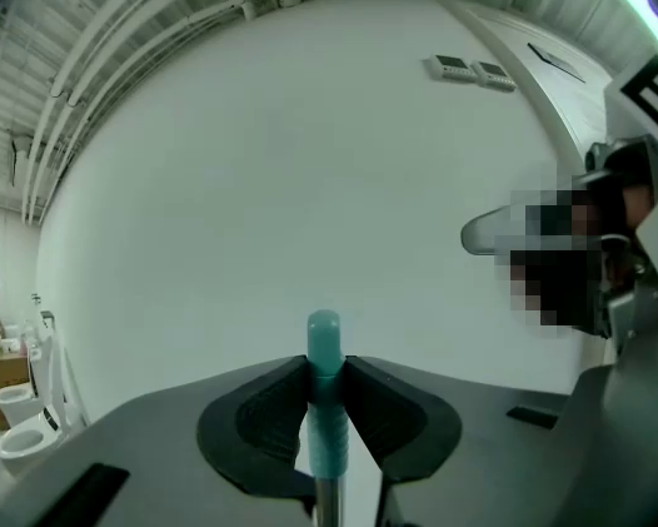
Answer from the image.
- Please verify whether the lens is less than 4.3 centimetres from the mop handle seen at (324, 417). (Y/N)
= N
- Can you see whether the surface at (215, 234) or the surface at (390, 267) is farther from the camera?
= surface at (215, 234)
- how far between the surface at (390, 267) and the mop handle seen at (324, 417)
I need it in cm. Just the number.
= 20
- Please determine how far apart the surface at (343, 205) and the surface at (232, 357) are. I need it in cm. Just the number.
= 31
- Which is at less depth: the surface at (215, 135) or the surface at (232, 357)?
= surface at (232, 357)
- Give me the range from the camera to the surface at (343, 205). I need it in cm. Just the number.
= 28
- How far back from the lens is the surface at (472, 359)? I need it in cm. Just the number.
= 22
